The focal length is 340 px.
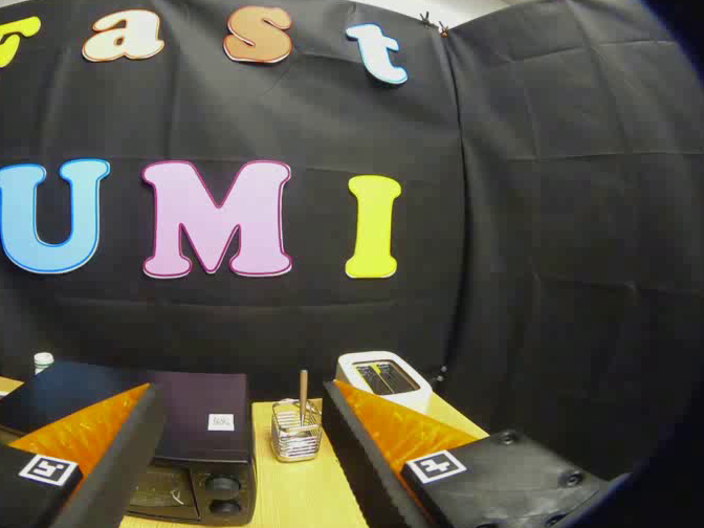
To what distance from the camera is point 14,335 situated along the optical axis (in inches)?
21.18

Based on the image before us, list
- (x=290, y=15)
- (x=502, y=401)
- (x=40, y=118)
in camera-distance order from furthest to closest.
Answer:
(x=502, y=401)
(x=290, y=15)
(x=40, y=118)

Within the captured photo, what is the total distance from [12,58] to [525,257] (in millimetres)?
1757

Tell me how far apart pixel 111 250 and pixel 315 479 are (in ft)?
2.363

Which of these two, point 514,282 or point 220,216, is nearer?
point 220,216

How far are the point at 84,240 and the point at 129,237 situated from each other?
12.0 cm

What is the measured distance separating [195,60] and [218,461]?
3.284 feet

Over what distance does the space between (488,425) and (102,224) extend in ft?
4.593

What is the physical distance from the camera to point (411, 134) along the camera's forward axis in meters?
1.023

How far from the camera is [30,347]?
0.566 m

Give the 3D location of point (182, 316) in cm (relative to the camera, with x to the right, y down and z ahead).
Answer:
(-40.5, 15.6, 75.8)

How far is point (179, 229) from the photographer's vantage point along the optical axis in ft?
2.429

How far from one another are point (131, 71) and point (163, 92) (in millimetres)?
130

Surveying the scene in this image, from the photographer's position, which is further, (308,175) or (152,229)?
(308,175)

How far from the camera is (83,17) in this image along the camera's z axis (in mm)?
516

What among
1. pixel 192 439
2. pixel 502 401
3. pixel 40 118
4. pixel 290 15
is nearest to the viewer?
pixel 192 439

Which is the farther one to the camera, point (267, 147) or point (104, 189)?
point (267, 147)

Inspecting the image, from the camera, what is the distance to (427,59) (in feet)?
3.490

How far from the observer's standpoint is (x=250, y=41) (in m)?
0.766

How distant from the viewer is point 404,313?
1.050 metres

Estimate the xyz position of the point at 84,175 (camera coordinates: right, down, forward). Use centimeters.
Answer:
(-63.2, -24.8, 61.7)

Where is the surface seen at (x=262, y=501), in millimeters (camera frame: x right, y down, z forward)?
(-91, 402, 376)

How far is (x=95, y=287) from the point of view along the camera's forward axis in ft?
2.149
